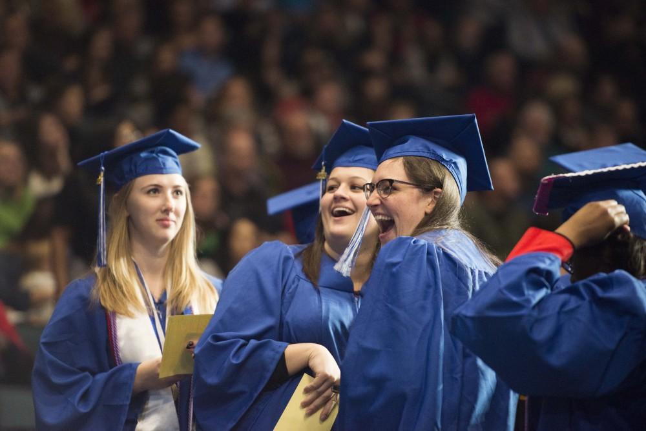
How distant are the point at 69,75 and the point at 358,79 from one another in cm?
363

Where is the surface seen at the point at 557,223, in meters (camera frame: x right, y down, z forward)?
(1.71, 0.06, 11.31)

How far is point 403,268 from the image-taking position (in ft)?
13.6

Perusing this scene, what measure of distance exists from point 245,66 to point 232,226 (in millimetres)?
2936

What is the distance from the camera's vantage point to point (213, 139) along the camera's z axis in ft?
38.2

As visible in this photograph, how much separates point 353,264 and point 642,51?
978cm

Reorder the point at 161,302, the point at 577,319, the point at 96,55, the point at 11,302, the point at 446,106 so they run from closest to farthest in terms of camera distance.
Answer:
the point at 577,319
the point at 161,302
the point at 11,302
the point at 96,55
the point at 446,106

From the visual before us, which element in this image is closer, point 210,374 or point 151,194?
point 210,374

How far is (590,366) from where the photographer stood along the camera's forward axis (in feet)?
11.6

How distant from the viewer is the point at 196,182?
34.0ft

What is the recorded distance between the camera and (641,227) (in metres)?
3.96

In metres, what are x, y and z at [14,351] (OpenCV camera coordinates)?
(-1.72, 0.76, 8.64)

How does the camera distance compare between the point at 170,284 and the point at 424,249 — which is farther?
the point at 170,284

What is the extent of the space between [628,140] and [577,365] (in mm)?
10036

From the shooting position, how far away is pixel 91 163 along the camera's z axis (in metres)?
6.20

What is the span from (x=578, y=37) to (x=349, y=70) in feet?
8.61

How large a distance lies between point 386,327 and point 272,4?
10091 mm

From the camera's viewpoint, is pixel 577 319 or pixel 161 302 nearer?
pixel 577 319

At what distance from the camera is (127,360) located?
18.9 ft

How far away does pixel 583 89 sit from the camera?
567 inches

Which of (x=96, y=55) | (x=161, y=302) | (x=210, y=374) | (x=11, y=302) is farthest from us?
(x=96, y=55)

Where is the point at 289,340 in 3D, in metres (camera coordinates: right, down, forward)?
(-0.11, 0.41, 5.10)

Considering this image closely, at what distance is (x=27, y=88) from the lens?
35.0 feet
